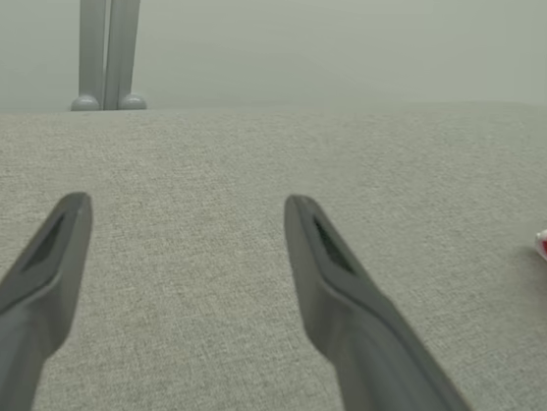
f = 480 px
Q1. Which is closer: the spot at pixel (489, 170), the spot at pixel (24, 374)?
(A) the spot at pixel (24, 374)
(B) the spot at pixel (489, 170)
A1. A

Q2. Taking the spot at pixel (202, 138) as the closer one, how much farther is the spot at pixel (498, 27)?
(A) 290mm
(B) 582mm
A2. B

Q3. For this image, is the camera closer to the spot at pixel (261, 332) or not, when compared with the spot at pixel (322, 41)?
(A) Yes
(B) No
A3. A

